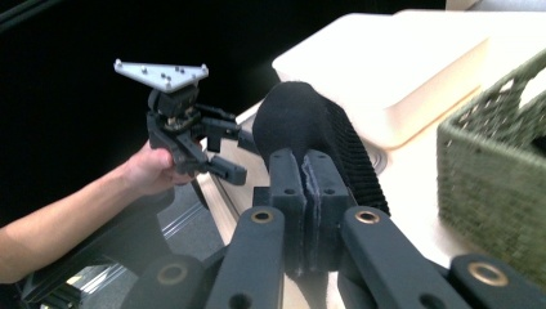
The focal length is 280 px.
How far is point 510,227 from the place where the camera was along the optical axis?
197 millimetres

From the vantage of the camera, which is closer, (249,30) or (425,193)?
(425,193)

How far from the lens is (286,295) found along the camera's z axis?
0.28 m

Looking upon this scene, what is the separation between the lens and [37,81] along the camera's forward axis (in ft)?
3.28

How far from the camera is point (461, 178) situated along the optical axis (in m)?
0.21

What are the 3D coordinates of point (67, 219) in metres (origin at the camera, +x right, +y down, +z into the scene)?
(-0.282, 0.091, 0.381)

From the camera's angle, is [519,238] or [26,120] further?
[26,120]

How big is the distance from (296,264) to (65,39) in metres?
1.25

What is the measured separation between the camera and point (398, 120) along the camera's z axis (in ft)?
1.07

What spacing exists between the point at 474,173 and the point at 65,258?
0.51 m

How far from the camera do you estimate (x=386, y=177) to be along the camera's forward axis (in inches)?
13.05

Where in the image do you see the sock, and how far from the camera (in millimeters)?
[303,119], 140 millimeters

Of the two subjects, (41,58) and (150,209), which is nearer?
(150,209)

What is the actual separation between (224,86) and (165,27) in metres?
0.36

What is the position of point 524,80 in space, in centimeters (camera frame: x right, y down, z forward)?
(19.8, -5.7, 21.8)

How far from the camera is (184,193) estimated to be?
5.371ft

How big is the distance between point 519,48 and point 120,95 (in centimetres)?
124.1

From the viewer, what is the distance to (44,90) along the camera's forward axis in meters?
1.02
